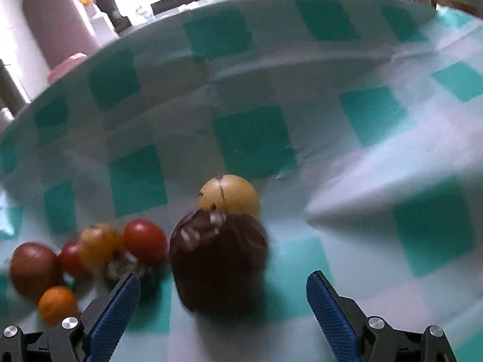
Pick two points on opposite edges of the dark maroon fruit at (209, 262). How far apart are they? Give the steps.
True span ~ 5.1 cm
Endpoints: (169, 255), (264, 273)
Span in the image = sqrt((264 - 169)**2 + (273 - 255)**2) = 97 px
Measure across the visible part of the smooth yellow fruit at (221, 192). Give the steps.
True span ~ 3.9 cm
Endpoints: (200, 189), (258, 198)
Span in the image = sqrt((258 - 200)**2 + (198 - 189)**2) = 59 px
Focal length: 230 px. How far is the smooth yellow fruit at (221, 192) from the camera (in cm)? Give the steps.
Depth = focal length * true span / span in the image = 230 * 3.9 / 59 = 15.2 cm
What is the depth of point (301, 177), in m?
0.175
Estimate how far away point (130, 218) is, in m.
0.206
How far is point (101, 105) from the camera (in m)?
0.199
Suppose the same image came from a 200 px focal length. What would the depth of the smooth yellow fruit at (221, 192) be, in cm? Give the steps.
Depth = focal length * true span / span in the image = 200 * 3.9 / 59 = 13.2 cm
